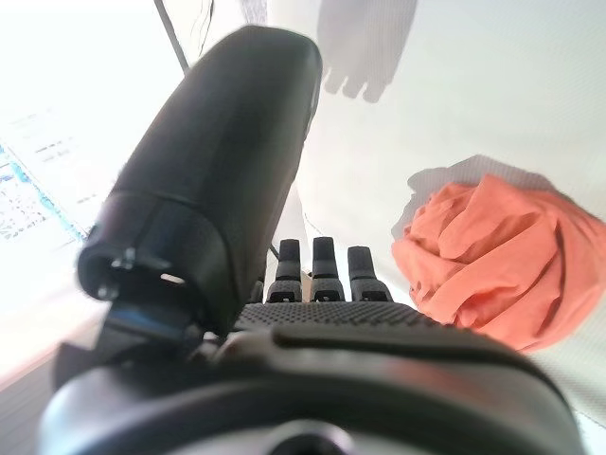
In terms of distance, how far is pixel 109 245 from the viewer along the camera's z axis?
40 mm

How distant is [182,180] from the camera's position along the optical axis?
4.3 cm

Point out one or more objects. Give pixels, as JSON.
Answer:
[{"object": "orange garment", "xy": [492, 261]}]

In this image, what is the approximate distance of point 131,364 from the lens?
0.05m

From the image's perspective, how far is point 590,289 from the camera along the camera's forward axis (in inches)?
8.86

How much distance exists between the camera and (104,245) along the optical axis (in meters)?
0.04

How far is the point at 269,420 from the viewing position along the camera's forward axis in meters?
0.04

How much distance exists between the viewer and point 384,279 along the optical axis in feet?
2.00

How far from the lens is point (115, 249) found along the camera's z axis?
0.04 metres
